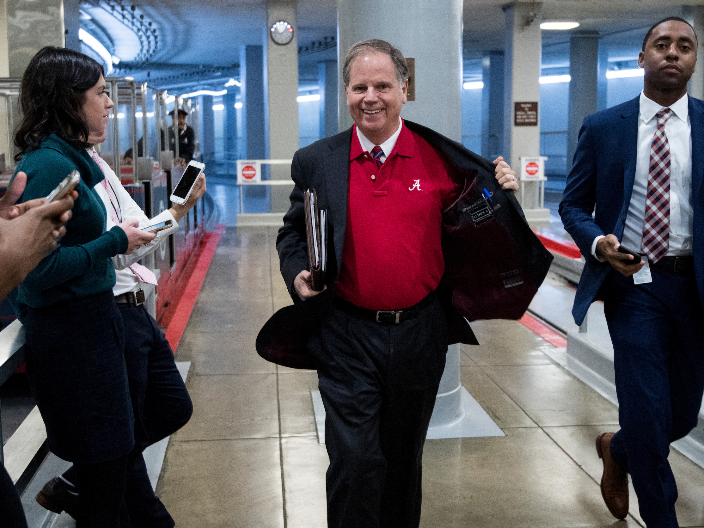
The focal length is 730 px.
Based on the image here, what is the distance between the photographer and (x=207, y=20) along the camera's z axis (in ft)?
55.4

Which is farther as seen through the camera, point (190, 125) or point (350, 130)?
point (190, 125)

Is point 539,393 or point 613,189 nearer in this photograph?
point 613,189

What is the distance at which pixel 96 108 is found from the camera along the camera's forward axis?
2.27 m

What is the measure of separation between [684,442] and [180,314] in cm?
476

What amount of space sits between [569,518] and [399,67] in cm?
206

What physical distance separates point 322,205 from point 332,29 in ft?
58.1

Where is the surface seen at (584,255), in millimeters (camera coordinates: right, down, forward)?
(958, -36, 3010)

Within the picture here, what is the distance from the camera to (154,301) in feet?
13.3

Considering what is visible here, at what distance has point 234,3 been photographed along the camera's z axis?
1485 centimetres

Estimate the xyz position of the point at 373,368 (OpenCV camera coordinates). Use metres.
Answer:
(0.07, 0.34, 2.36)

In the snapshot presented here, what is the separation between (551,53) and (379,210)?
78.8 feet

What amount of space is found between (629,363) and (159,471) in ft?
7.48

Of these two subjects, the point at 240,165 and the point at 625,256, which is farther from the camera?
the point at 240,165

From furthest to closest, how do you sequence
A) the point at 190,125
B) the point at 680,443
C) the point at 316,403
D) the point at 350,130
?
the point at 190,125
the point at 316,403
the point at 680,443
the point at 350,130

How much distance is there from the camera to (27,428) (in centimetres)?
262

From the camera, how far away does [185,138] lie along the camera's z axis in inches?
496

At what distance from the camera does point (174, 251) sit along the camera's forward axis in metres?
8.26

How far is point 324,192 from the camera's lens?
2458mm

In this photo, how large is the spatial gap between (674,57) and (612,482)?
1753 millimetres

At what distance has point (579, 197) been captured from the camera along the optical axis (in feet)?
10.0

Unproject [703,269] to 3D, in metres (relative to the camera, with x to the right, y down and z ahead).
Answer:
(1.29, 0.02, 2.68)

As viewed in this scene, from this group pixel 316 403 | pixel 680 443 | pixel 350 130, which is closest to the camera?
pixel 350 130
